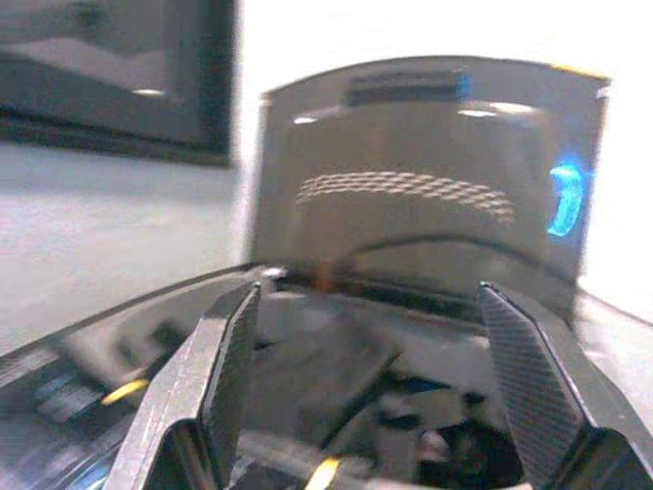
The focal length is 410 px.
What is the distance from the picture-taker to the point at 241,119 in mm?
781

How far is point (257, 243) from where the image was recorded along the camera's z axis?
0.60 m

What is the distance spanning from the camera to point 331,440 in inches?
11.57

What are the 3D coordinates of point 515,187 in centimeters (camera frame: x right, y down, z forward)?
(20.6, -5.8, 45.0)

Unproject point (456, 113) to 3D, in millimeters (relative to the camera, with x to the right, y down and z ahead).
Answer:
(150, -146, 475)

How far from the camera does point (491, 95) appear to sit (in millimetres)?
459

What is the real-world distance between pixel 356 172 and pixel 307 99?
0.412 feet

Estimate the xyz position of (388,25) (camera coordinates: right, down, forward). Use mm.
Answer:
(95, -332, 636)

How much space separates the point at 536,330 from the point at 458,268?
41.1cm

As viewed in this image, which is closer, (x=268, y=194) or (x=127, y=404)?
(x=127, y=404)

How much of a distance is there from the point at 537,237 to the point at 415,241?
134 mm

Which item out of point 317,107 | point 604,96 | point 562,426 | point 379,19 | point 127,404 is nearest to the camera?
point 562,426

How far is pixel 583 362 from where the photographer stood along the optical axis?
0.253 ft

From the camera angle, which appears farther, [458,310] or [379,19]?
[379,19]

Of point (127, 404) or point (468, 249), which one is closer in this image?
point (127, 404)

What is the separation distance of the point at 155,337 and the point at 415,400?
0.27 m

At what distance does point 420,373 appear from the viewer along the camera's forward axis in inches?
17.76

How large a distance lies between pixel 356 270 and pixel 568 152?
27.6 cm

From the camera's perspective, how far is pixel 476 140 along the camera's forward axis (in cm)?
46.8

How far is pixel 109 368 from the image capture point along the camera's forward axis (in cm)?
32.4

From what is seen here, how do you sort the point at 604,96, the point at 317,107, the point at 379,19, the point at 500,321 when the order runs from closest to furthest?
the point at 500,321
the point at 604,96
the point at 317,107
the point at 379,19

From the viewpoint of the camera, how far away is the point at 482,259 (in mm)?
467
